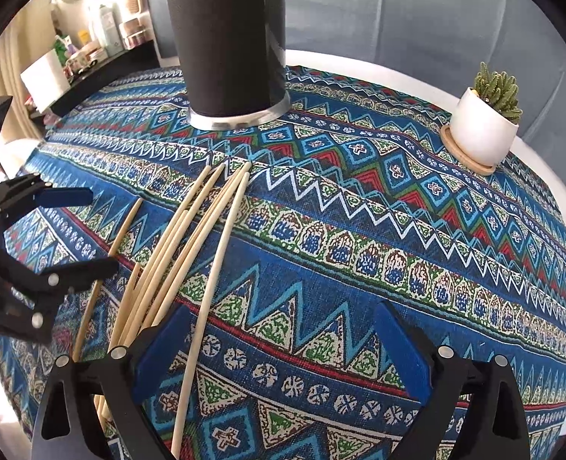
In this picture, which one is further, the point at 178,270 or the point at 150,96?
the point at 150,96

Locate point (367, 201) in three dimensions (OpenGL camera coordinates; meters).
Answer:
(0.058, 0.020, -0.153)

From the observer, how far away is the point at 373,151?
17.6 centimetres

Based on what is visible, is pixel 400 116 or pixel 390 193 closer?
pixel 390 193

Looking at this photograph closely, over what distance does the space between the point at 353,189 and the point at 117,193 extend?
0.636 feet

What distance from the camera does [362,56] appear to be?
1.050ft

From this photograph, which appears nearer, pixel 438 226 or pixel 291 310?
pixel 291 310

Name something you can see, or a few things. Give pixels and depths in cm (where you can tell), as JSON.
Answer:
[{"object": "pale chopstick", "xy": [212, 276], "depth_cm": 12.3}, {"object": "white pot", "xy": [480, 125]}]

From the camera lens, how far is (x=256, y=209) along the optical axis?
0.149 meters

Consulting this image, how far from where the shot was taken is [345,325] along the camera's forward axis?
4.32 inches

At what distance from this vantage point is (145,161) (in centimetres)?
18.3

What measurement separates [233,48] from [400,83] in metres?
0.337

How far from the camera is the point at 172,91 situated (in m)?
0.278

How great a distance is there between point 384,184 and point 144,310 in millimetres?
182

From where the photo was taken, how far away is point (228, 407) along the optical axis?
0.087 meters

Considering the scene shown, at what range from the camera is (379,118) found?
21.8 centimetres

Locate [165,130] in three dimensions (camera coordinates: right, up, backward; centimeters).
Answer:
(-12.5, 10.9, -21.1)

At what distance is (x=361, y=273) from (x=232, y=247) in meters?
0.076
